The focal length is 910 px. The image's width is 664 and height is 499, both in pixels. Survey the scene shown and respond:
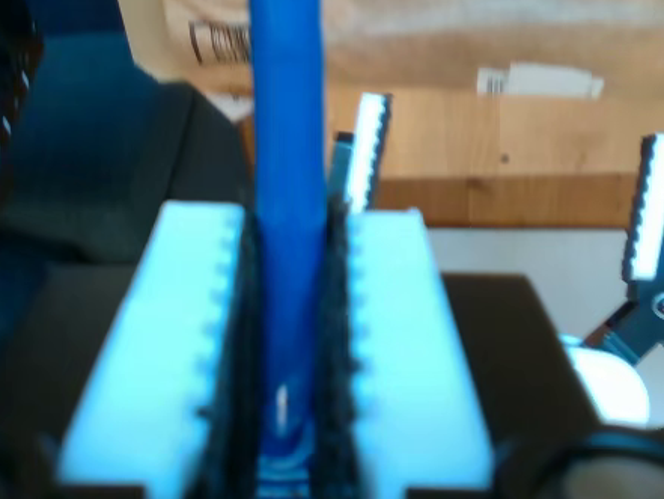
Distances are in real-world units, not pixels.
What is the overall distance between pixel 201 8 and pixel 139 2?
0.043 meters

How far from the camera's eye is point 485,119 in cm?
74.1

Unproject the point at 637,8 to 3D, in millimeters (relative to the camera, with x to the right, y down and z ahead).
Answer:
(176, -139, 533)

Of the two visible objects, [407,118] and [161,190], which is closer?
[407,118]

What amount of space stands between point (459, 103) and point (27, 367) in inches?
26.36

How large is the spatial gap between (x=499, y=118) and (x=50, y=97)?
0.717 meters

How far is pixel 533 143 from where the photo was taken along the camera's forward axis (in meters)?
0.771

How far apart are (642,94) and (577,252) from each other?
5.132 ft

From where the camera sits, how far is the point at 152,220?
123.0cm

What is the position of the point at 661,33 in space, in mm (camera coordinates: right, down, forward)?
(194, -127, 545)

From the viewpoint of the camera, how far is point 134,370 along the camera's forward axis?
7.6cm

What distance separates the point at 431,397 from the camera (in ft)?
0.244

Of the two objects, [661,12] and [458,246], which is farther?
[458,246]

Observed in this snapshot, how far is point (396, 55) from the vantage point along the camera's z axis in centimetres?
57.8

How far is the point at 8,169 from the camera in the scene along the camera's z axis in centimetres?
59.5

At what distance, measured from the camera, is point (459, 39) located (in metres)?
0.563

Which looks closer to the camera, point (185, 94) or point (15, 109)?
point (15, 109)
